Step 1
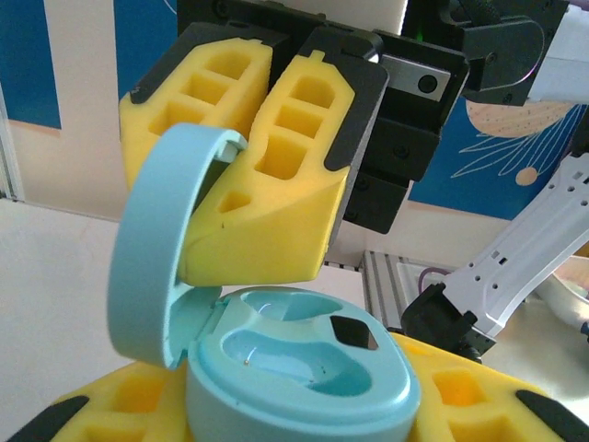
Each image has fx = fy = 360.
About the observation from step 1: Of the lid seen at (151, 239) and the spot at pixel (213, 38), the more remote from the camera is the spot at pixel (213, 38).
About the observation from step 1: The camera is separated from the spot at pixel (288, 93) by 87 millimetres.
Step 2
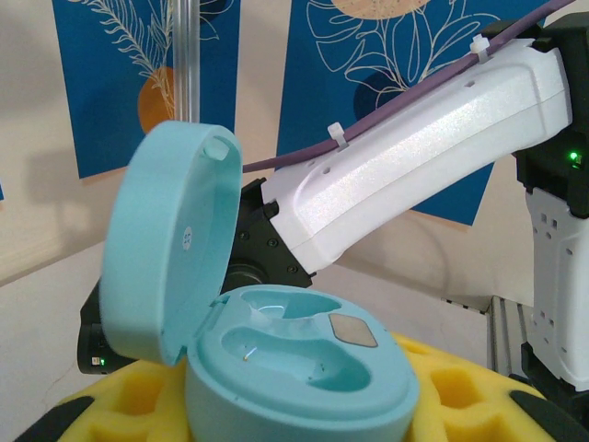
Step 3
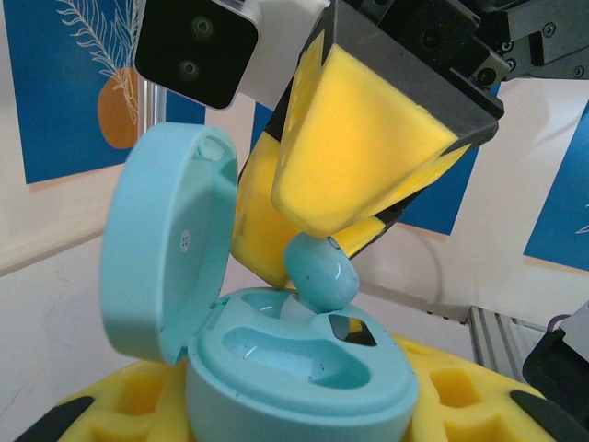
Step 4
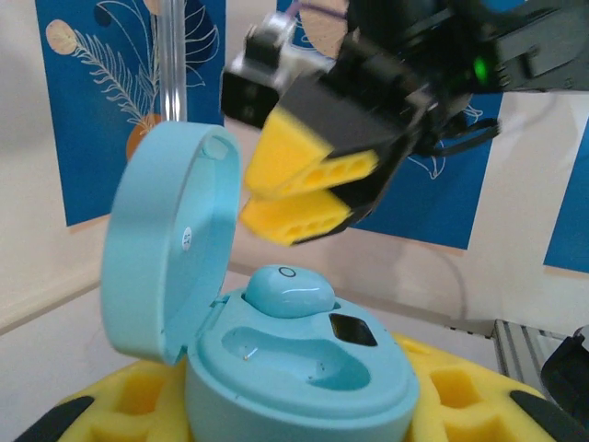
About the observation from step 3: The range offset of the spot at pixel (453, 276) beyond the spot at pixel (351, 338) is 610 millimetres.
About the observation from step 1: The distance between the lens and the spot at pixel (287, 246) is 75 millimetres.
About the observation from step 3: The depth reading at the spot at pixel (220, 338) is 61 millimetres.
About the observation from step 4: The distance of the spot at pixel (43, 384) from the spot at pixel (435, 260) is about 652 millimetres.
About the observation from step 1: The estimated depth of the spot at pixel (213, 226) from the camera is 67 millimetres.
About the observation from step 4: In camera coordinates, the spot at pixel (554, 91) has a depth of 233 millimetres.
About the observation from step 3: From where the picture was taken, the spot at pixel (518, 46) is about 171 millimetres away.
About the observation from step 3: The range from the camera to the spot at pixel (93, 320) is 493 millimetres.
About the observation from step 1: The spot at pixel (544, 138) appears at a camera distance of 600 millimetres.
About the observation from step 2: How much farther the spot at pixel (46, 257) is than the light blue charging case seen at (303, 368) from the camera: 569 millimetres.
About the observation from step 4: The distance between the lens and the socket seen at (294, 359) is 65 millimetres.
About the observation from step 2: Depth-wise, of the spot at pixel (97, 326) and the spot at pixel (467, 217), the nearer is the spot at pixel (97, 326).
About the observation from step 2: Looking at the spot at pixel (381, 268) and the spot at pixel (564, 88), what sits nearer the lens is the spot at pixel (564, 88).
